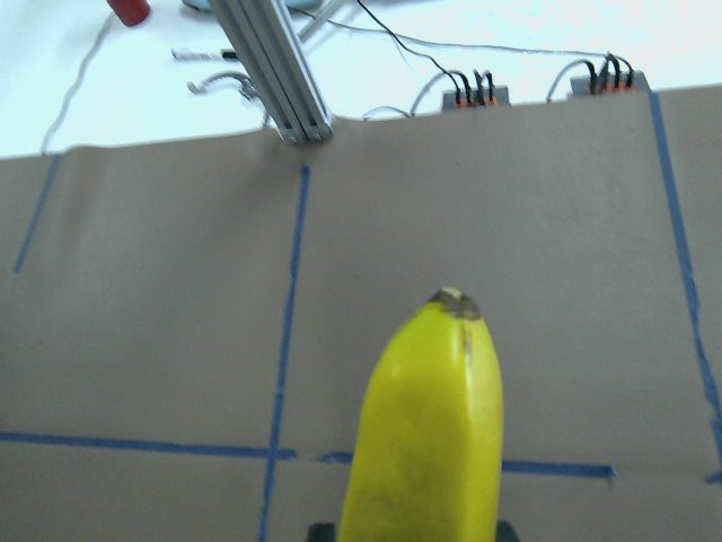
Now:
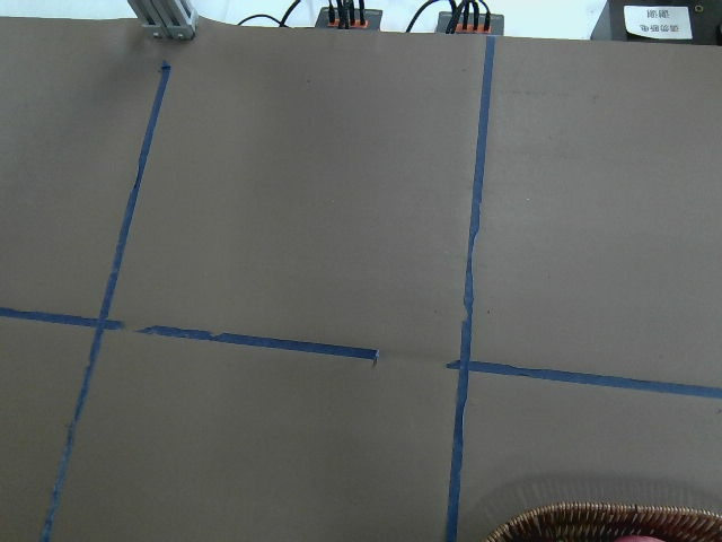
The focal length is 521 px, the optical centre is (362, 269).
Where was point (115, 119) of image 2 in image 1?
[260, 229]
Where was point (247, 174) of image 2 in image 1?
[409, 270]
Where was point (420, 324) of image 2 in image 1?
[656, 427]
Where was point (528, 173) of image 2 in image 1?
out of view
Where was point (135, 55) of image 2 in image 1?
[272, 164]
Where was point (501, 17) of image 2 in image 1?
[641, 73]
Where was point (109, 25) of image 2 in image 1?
[242, 138]
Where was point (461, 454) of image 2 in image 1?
out of view
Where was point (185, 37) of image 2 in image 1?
[322, 137]
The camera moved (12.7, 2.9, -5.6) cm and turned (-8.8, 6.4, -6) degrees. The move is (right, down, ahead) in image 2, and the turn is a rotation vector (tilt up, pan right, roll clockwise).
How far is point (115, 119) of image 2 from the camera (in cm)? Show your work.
Match in image 1: (260, 229)
Lens distortion: small
With the camera's turn undone = (260, 229) rotated by (8.8, -6.4, 6) degrees = (204, 130)
Shift in x = 204 - 115 = 89 px
Pixels from centre = 204 - 362 = -158 px
Depth = (focal length * move right - pixels from centre * move ahead) / shift = (521 * 12.7 - (-158) * (-5.6)) / 89 = (6616.7 - 884.8) / 89 = 5731.9 / 89 = 64.4 cm
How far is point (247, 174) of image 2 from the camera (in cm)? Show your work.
Match in image 1: (409, 270)
Lens distortion: small
With the camera's turn undone = (409, 270) rotated by (8.8, -6.4, 6) degrees = (355, 191)
Shift in x = 355 - 247 = 108 px
Pixels from centre = 355 - 362 = -7 px
Depth = (focal length * move right - pixels from centre * move ahead) / shift = (521 * 12.7 - (-7) * (-5.6)) / 108 = (6616.7 - 39.2) / 108 = 6577.5 / 108 = 60.9 cm
